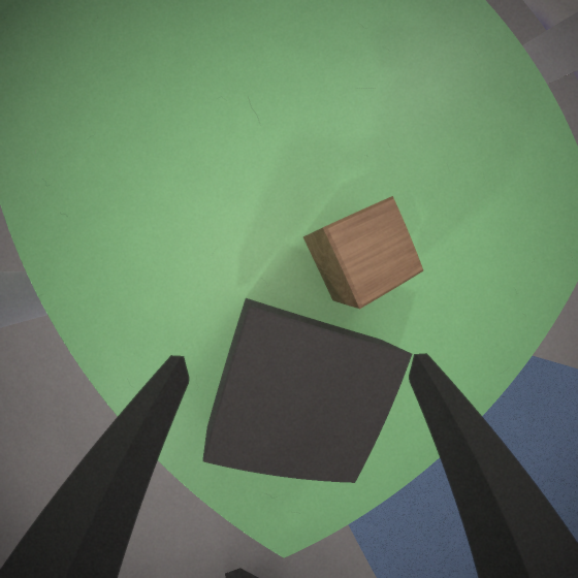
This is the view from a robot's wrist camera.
Question: depth from camera for the block near column 364, row 254
[A] 8 centimetres
[B] 12 centimetres
[C] 17 centimetres
[D] 5 centimetres
Answer: B

Question: Would you say the box near column 301, row 396 lies more than 20 centimetres from where the camera is?
[A] Yes
[B] No
Answer: B

Question: Determine whether the spot at pixel column 224, row 136 is positioned at a distance of less than 6.4 centimetres from the camera.
[A] No
[B] Yes
Answer: A

